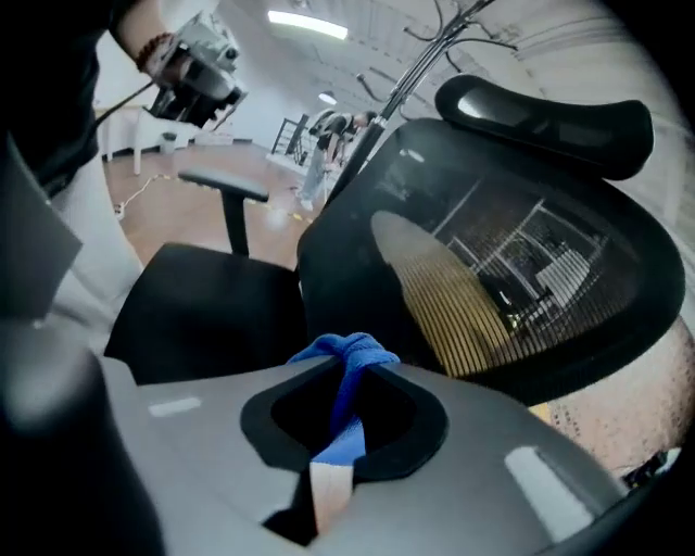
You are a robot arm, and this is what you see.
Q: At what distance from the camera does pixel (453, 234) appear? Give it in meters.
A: 0.184 m
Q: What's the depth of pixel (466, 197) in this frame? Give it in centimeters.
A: 17.9 cm
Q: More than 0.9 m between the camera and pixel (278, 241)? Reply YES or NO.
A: YES
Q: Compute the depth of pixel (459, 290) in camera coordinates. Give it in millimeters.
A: 160 mm
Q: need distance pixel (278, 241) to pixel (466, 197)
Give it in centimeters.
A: 141.7 cm
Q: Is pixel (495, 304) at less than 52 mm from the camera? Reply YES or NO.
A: NO
